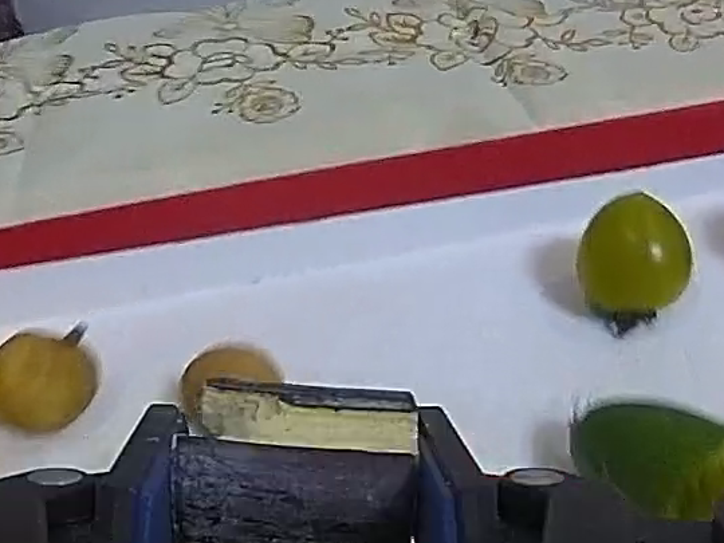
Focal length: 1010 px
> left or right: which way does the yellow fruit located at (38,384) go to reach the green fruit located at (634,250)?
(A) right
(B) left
A
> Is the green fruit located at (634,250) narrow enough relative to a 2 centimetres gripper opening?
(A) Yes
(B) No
B
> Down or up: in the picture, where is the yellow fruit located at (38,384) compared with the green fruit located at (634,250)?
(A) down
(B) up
A
